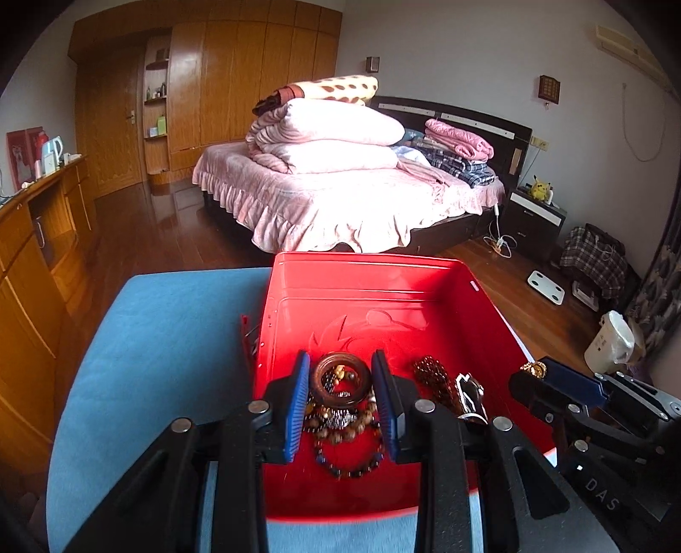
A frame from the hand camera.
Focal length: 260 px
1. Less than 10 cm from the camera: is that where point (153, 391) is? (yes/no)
no
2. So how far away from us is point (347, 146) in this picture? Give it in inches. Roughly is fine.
39
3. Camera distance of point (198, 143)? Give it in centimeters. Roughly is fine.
237
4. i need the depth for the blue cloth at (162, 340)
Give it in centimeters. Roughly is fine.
24
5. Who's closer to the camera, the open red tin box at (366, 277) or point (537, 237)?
open red tin box at (366, 277)
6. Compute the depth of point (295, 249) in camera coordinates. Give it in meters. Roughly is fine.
0.83
